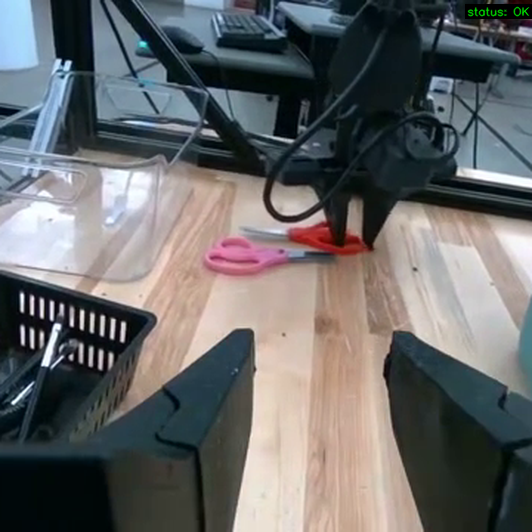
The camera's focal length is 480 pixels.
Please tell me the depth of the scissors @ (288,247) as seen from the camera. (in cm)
48.0 centimeters
